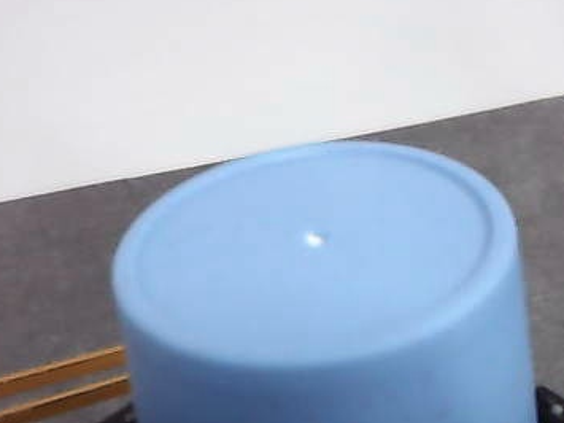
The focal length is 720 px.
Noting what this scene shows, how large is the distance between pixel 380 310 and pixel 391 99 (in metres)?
0.650

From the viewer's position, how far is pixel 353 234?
0.098m

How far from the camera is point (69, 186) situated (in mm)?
634

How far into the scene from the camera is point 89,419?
0.412 meters

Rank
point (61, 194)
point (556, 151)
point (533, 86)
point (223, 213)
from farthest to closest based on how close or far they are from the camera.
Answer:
point (533, 86) > point (556, 151) > point (61, 194) > point (223, 213)

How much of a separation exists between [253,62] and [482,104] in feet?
0.876

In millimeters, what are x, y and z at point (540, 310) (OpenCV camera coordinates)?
(180, 69, 486)

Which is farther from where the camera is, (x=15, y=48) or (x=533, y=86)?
(x=533, y=86)

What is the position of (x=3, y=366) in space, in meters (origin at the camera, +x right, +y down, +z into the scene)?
(-0.168, 0.095, 0.451)

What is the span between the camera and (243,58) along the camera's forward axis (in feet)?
2.096

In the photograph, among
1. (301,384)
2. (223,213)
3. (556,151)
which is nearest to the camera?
(301,384)

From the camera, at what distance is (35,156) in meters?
0.610

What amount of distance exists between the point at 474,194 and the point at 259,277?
33mm

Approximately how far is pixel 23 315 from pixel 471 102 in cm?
49.2

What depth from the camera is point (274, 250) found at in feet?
0.321

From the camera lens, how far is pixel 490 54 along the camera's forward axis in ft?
2.420

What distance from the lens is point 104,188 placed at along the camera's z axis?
63.5cm

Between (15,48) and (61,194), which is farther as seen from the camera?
(61,194)

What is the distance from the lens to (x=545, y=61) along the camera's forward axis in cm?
77.2

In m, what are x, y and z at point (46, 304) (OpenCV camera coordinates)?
(-0.158, 0.064, 0.501)

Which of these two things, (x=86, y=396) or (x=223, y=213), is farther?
(x=86, y=396)

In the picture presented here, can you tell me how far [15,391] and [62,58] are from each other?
42.0cm
